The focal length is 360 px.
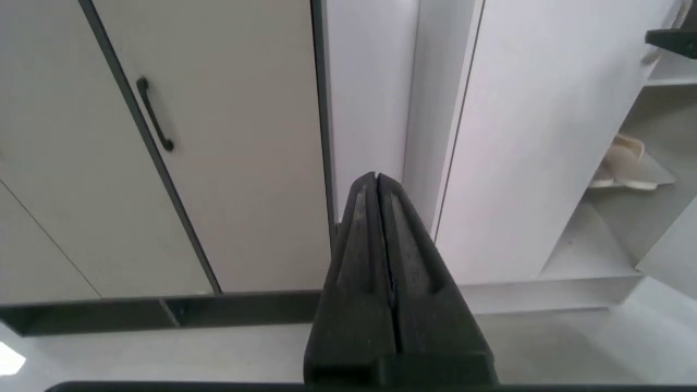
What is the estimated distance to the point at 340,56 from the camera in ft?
2.483

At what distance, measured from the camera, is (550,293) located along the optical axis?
912mm

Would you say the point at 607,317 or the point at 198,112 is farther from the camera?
the point at 607,317

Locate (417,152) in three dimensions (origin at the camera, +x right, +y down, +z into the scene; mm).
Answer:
(151, -105, 769)

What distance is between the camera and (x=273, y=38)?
0.471 m

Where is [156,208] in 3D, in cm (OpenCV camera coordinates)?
(-34.4, 1.2, 63.5)

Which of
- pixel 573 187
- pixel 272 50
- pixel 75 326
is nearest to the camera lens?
pixel 272 50

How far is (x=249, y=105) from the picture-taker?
20.44 inches

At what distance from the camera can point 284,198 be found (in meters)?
0.624

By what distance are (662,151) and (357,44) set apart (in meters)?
0.686

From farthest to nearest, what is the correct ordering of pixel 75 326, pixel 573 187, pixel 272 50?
1. pixel 75 326
2. pixel 573 187
3. pixel 272 50

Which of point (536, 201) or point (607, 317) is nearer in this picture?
point (536, 201)

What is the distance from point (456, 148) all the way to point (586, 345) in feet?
2.124

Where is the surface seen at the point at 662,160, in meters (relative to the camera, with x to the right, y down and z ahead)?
(0.668, -0.087, 0.747)

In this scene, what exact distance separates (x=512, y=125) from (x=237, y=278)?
0.607 meters

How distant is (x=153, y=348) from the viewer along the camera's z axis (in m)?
0.854

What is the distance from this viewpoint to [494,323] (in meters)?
0.891

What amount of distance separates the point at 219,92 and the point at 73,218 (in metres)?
0.393

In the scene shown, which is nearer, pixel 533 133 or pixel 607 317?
pixel 533 133

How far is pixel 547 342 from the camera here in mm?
854

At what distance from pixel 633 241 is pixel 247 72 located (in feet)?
3.006

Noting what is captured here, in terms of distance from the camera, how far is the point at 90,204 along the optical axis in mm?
624

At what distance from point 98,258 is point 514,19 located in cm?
84.0
